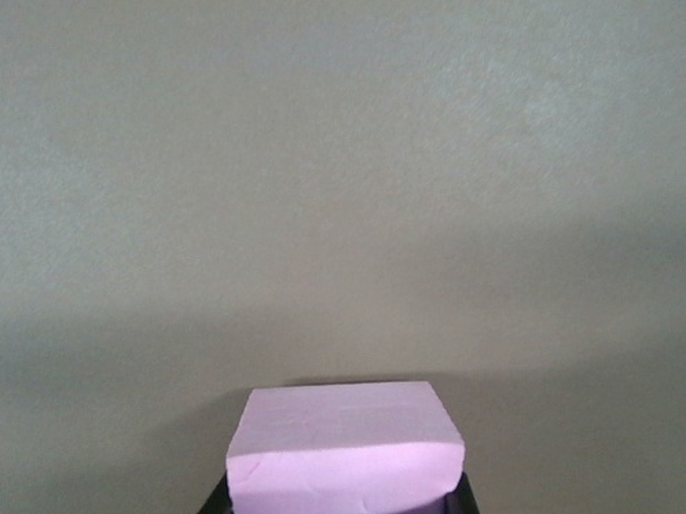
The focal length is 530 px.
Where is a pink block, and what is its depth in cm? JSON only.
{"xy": [343, 470], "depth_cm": 13.6}
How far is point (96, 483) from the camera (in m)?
0.204
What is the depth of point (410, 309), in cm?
20.2
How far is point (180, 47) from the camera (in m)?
0.179
